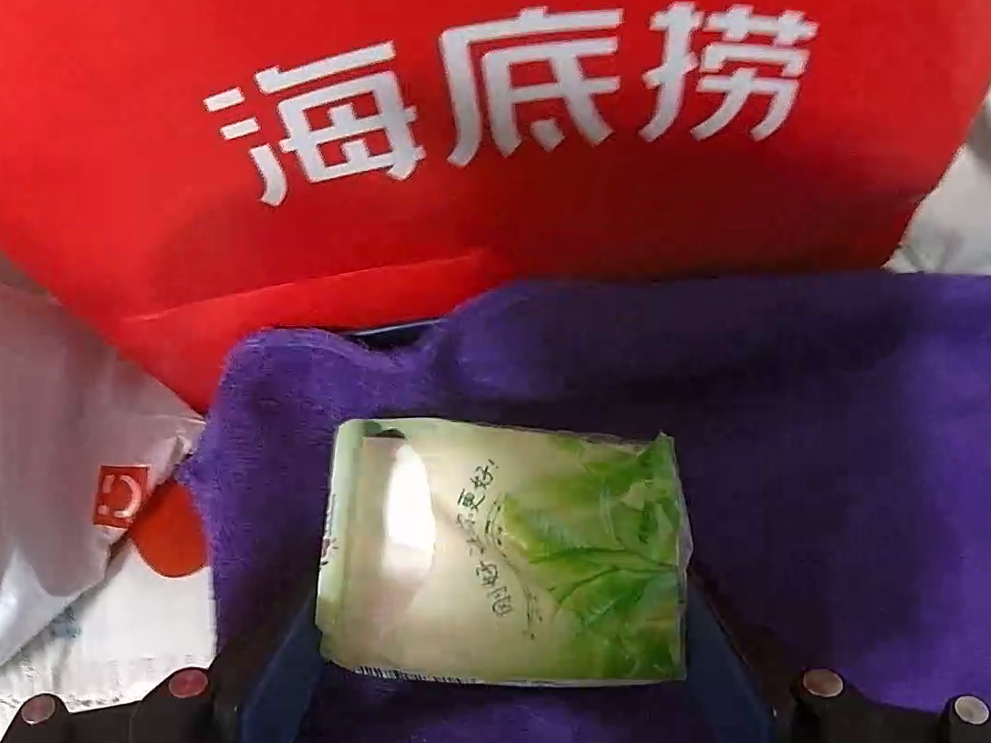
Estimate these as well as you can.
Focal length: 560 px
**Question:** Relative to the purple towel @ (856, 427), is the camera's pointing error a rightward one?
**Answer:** no

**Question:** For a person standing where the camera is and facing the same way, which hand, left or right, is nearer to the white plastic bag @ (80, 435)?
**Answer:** left

